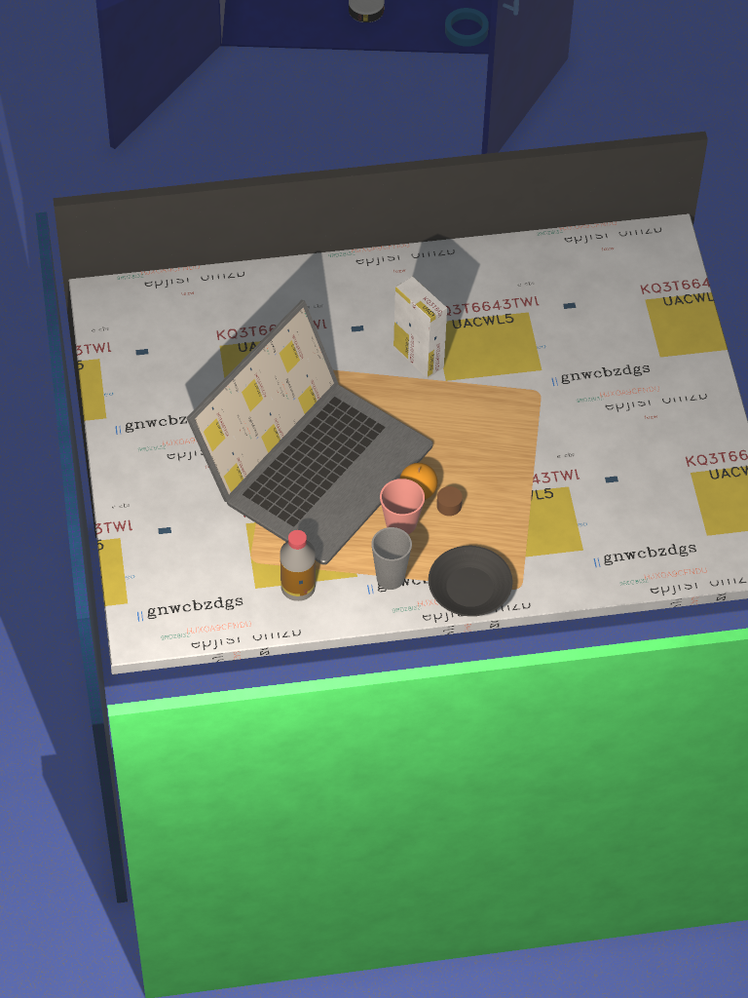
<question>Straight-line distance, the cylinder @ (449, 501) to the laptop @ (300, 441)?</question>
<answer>roughly 0.3m</answer>
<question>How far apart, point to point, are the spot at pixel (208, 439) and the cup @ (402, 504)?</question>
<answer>Roughly 0.4m.</answer>
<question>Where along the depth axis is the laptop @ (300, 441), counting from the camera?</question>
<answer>I'd estimate 4.7m.</answer>
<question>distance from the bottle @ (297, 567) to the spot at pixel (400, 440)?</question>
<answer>Somewhere around 0.4m.</answer>
